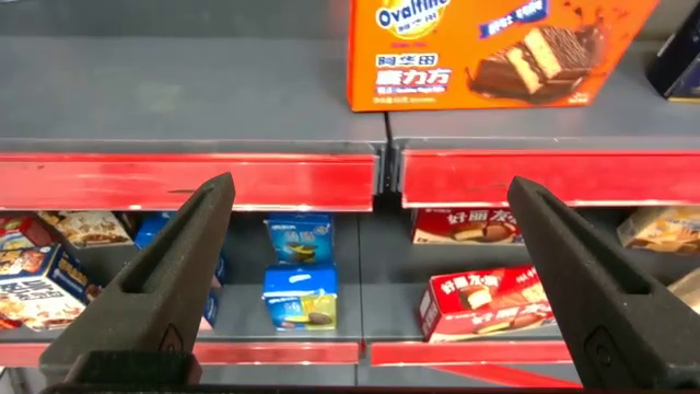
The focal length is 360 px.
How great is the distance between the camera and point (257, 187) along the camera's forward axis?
0.824ft

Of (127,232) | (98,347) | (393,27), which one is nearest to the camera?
(98,347)

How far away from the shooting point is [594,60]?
9.62 inches

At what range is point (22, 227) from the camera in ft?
1.844

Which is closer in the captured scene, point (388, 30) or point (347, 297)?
point (388, 30)

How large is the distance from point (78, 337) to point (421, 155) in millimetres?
211

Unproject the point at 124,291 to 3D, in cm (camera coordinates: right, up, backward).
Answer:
(-4.8, -2.1, -7.7)

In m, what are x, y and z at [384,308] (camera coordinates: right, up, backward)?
(0.063, -0.196, -0.623)

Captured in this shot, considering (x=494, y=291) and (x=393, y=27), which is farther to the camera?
(x=494, y=291)

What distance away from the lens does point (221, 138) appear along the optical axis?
244 mm

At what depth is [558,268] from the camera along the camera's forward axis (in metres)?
0.096

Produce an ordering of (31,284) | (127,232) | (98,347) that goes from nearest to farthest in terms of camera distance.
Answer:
(98,347) < (31,284) < (127,232)

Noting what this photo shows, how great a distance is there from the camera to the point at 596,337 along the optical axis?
81mm

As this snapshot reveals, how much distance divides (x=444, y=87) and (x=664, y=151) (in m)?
0.159

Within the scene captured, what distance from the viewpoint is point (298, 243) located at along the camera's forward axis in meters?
0.605

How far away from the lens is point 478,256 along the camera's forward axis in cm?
68.0

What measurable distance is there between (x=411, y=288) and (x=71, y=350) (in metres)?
0.619

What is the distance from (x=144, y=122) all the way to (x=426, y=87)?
0.201 metres

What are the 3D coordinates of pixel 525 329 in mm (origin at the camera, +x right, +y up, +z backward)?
(297, -225, -596)

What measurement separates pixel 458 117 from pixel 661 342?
21.4 centimetres

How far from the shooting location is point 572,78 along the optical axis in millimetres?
254

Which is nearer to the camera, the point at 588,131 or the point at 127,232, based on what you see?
the point at 588,131

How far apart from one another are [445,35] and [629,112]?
161 millimetres
